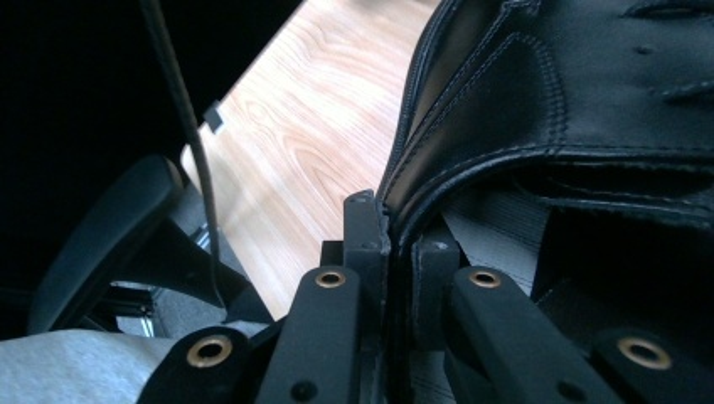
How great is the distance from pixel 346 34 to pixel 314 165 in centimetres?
16.7

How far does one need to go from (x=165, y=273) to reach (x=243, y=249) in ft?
0.476

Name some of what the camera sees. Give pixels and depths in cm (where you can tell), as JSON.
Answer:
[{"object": "chair", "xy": [101, 244], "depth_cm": 33.8}, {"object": "black lace-up shoe", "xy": [571, 101]}]

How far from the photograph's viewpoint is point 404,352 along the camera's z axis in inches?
3.39

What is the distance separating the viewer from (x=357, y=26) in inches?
16.58

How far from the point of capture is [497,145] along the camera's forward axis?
0.082 meters

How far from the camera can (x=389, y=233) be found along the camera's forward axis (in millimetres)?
90

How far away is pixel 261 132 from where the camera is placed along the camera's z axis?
44.1cm

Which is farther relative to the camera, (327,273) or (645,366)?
(327,273)

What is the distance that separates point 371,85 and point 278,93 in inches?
5.15

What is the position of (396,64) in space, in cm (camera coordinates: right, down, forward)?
(4.1, -14.0, 37.3)

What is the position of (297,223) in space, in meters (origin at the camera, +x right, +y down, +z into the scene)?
(-0.059, 0.022, 0.368)

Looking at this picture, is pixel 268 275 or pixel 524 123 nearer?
pixel 524 123

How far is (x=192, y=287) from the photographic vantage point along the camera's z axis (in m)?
0.499

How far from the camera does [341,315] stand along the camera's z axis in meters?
0.063

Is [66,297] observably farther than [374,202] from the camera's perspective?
Yes

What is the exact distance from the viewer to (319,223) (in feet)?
1.162

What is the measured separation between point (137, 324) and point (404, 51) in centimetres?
149.1
